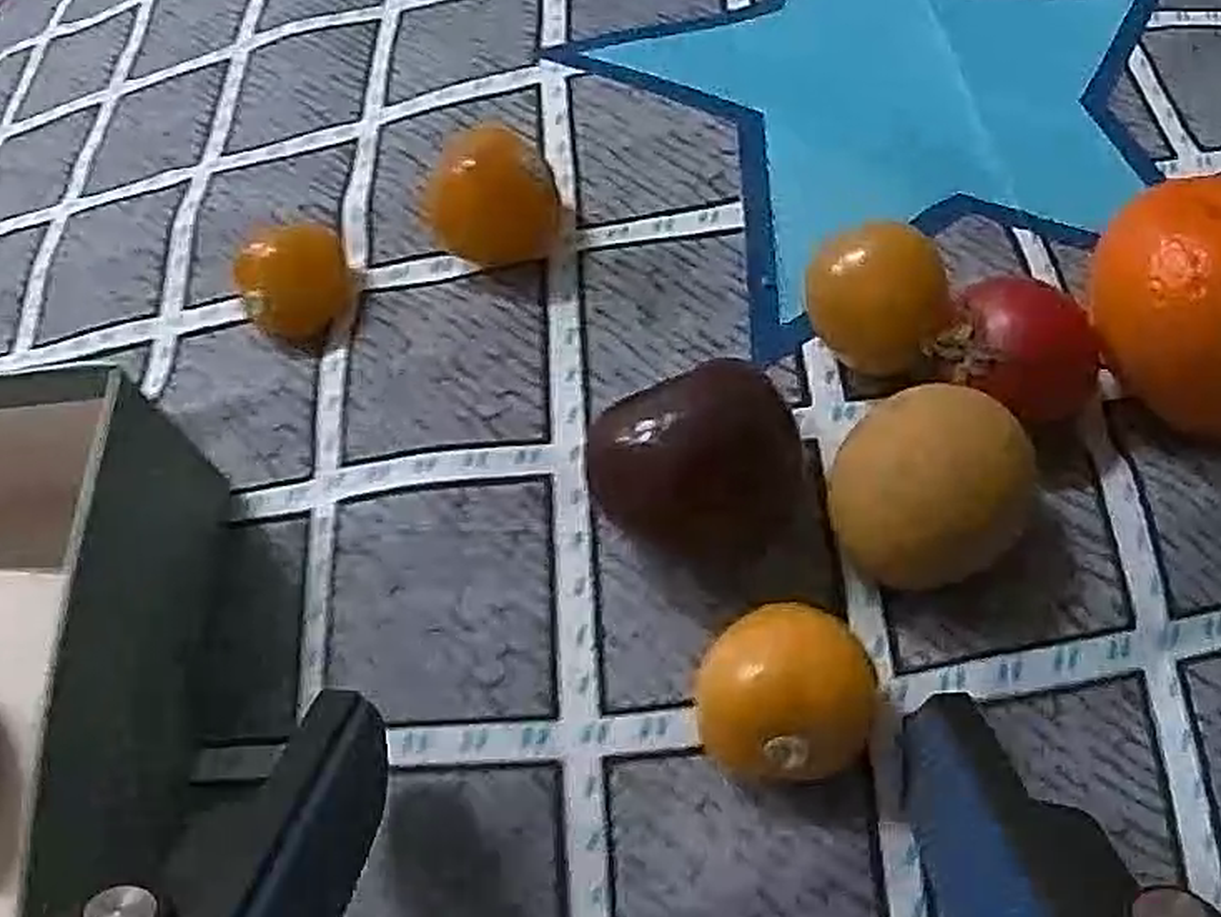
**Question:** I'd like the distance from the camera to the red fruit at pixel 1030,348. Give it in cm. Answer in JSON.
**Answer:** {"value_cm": 13}

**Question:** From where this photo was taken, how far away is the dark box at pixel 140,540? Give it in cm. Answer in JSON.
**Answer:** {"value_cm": 13}

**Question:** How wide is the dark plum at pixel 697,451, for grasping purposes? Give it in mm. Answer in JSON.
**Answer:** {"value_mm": 27}

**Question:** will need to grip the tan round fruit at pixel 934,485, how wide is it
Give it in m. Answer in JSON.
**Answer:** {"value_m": 0.03}

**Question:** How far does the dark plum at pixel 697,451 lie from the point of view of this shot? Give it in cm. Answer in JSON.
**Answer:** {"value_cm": 13}

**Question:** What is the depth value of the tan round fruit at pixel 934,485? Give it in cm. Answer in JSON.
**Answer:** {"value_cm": 12}

